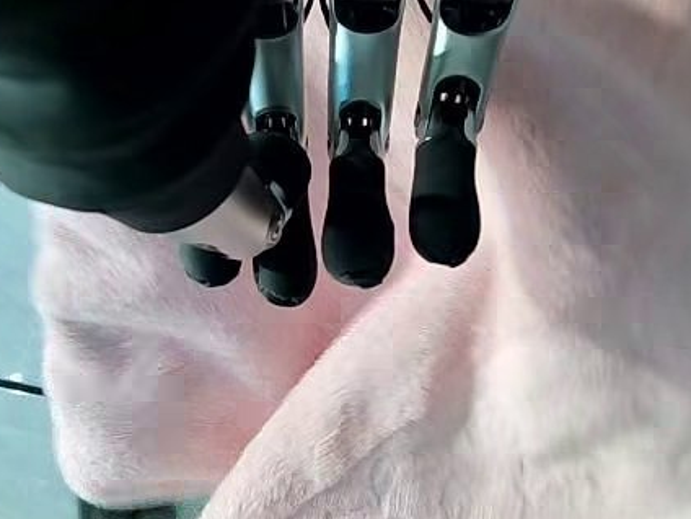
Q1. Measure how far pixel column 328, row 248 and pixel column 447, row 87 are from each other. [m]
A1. Close to 0.048 m.

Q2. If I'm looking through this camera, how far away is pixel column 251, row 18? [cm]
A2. Around 6.7 cm.

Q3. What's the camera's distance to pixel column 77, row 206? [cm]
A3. It's 6.8 cm away.

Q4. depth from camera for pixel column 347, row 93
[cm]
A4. Its depth is about 12.7 cm.

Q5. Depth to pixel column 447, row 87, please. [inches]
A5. 4.9 in.

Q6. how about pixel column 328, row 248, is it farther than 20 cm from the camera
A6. no

